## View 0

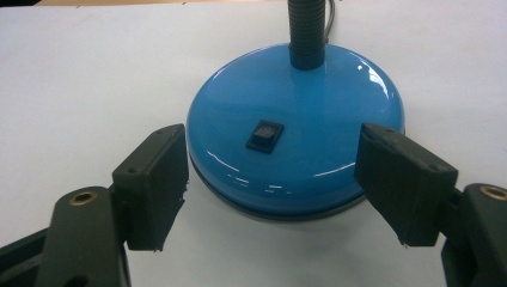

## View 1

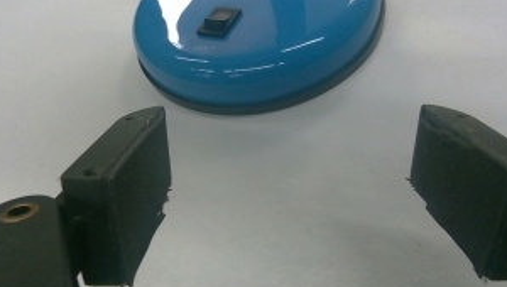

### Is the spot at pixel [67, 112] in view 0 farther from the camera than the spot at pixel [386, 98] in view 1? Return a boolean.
True

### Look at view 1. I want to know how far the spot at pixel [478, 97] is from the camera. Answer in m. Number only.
0.154

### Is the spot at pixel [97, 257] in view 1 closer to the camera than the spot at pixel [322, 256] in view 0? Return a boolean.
True

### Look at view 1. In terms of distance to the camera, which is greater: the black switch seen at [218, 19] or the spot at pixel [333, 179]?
black switch seen at [218, 19]

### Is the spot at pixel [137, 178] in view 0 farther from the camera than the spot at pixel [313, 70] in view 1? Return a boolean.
False

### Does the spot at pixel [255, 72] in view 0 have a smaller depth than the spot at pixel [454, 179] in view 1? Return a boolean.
False

